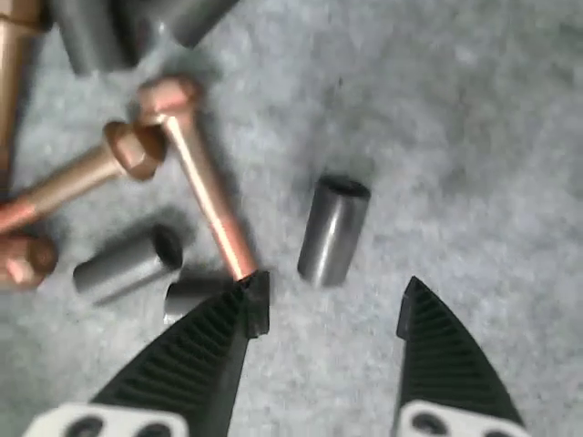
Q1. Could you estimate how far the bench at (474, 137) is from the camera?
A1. Depth: 0.13 meters.

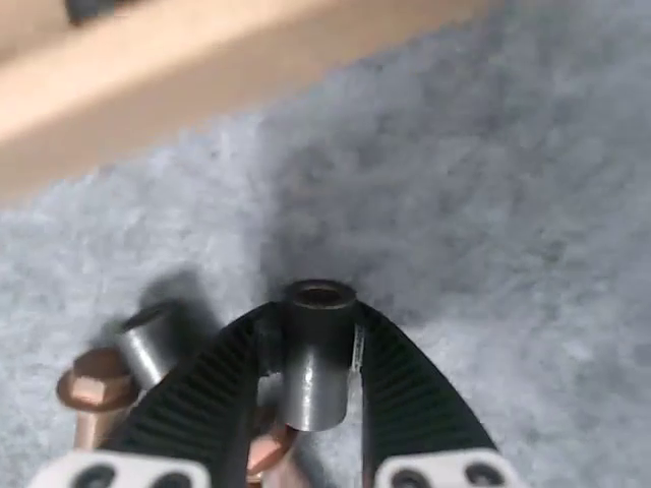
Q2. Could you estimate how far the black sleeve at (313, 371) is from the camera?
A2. Depth: 0.11 meters.

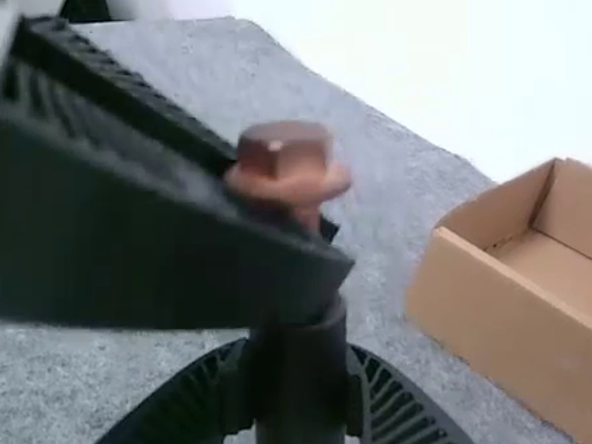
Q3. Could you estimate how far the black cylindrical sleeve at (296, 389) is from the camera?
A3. Depth: 0.12 meters.

